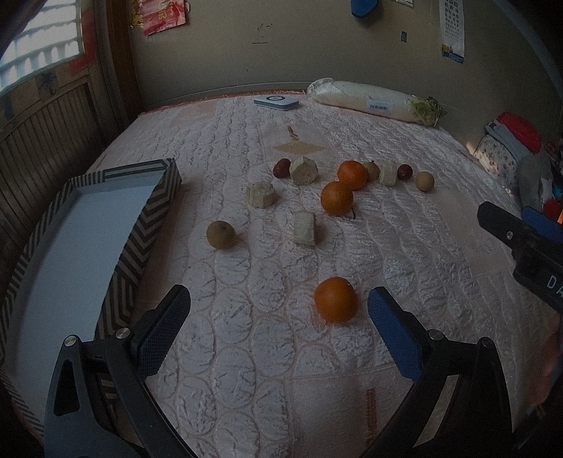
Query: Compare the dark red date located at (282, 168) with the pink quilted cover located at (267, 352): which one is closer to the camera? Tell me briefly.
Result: It looks like the pink quilted cover is nearer.
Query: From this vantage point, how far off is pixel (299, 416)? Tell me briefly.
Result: Roughly 98 mm from the viewpoint.
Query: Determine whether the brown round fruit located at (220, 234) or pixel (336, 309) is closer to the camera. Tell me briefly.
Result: Looks like pixel (336, 309).
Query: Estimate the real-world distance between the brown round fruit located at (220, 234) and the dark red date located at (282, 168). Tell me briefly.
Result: About 112 mm.
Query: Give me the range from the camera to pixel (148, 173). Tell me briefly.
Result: The depth is 230 mm.
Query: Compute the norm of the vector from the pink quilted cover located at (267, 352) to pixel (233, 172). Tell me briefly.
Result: Roughly 206 mm in a straight line.
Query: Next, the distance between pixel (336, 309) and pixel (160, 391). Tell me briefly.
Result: approx 136 mm
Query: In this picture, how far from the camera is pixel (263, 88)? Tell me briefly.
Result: 663 mm or so.
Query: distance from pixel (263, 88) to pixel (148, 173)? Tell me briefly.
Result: I get 625 mm.
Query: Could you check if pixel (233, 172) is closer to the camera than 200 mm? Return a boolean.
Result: False
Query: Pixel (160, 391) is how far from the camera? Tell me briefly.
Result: It's roughly 103 mm from the lens.
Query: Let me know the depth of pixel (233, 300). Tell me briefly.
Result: 152 mm, roughly.
